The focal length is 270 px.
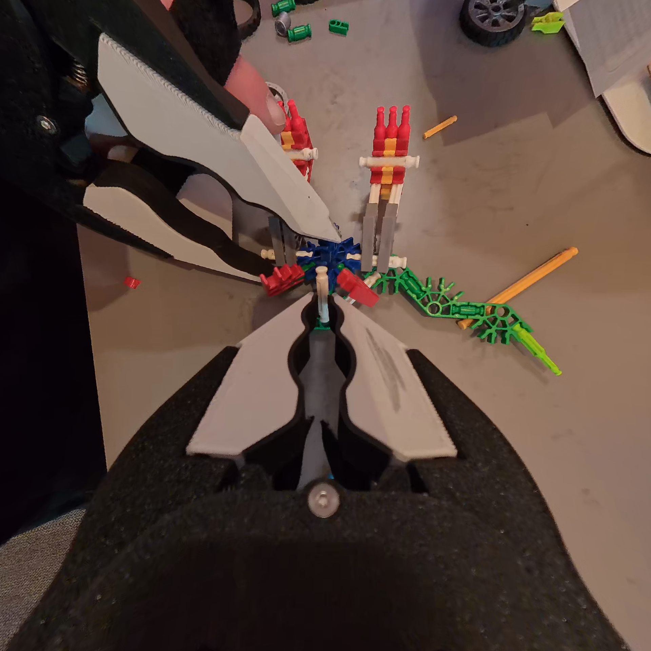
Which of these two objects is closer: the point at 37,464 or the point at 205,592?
the point at 205,592

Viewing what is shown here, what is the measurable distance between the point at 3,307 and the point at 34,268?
0.032 metres

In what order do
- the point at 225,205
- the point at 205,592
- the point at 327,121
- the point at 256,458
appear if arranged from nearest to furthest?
1. the point at 205,592
2. the point at 256,458
3. the point at 225,205
4. the point at 327,121

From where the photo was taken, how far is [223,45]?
3.80 inches

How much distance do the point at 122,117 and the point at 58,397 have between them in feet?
0.695

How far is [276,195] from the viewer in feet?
0.364

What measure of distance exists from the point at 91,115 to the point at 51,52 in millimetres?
37

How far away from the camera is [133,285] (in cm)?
17.9

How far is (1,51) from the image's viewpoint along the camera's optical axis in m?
0.077

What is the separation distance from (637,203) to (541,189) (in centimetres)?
6.0

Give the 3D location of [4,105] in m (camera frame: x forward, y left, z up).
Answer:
(0.088, 0.103, 0.071)

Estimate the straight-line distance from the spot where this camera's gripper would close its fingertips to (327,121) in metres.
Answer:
0.135

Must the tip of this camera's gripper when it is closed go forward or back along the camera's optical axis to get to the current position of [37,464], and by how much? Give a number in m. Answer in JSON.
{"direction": "forward", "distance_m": 0.059}

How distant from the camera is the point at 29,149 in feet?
0.327

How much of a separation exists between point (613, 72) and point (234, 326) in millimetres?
258

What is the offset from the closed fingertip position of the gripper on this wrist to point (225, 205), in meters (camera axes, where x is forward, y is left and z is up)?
(0.013, 0.061, 0.057)

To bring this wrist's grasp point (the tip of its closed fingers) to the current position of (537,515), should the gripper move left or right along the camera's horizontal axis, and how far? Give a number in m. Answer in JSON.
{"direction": "right", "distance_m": 0.041}

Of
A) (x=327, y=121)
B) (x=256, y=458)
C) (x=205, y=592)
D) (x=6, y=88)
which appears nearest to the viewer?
(x=205, y=592)

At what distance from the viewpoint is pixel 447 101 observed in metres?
0.192

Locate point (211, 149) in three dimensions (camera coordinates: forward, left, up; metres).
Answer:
(0.098, 0.041, 0.063)

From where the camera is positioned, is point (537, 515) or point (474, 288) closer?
point (537, 515)

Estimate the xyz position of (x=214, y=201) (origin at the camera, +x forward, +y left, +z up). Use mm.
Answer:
(160, 65, 72)

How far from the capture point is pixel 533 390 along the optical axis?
163 millimetres

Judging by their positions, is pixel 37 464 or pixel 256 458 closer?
pixel 256 458

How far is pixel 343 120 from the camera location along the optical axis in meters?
0.193

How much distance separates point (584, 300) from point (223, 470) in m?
0.218

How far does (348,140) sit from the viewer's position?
0.191m
